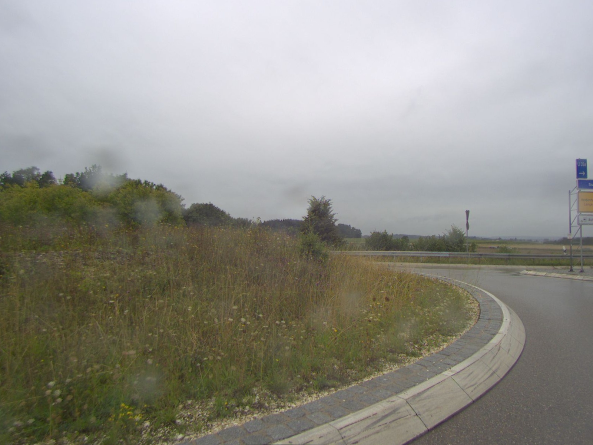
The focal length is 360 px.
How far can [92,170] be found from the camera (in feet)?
165

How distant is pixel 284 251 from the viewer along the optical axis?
9.12m

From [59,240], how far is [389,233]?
29926 millimetres

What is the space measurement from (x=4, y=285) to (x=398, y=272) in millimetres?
9954

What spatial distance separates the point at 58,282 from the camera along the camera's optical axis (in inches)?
187

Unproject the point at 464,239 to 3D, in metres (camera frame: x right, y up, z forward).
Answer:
(12.24, -1.15, 27.03)

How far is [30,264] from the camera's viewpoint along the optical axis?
524 centimetres

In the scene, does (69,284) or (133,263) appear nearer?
(69,284)

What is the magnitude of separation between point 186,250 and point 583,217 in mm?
19293

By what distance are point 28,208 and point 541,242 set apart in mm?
21666

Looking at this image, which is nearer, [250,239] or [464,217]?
[250,239]

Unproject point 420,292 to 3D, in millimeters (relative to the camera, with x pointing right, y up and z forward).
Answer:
(2611, -1428, 7796)

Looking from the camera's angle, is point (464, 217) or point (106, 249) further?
point (464, 217)

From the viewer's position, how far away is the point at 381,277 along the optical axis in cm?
1004

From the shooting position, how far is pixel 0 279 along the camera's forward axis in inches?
198

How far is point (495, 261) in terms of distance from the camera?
25.4 metres

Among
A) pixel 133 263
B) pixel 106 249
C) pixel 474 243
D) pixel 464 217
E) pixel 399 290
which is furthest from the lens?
pixel 474 243

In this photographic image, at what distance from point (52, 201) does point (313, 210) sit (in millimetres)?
27542

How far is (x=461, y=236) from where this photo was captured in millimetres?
31184

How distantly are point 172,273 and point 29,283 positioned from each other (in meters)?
2.00

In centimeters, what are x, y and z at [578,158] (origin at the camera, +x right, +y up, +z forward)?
(1362, 297, 1810)

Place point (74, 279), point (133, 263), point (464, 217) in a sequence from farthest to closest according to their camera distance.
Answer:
point (464, 217) → point (133, 263) → point (74, 279)

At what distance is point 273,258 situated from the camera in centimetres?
842
